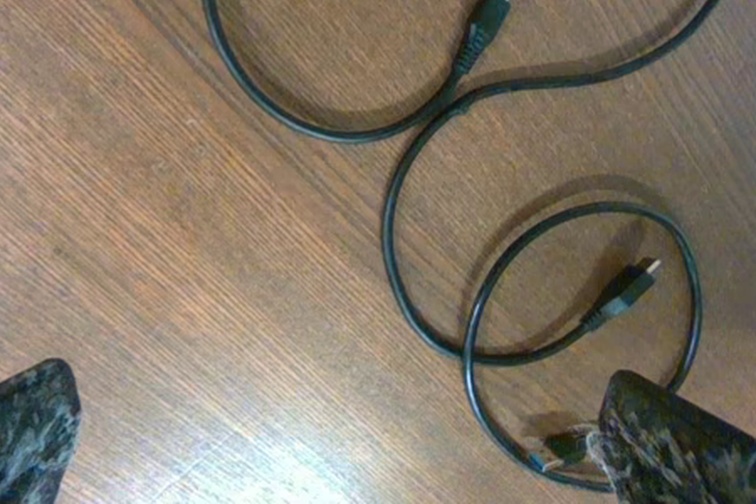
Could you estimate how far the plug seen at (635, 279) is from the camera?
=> 29.9 centimetres
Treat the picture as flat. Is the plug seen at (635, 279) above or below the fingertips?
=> above
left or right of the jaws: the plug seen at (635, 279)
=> right
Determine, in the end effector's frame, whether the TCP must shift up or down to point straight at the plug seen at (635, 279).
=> down
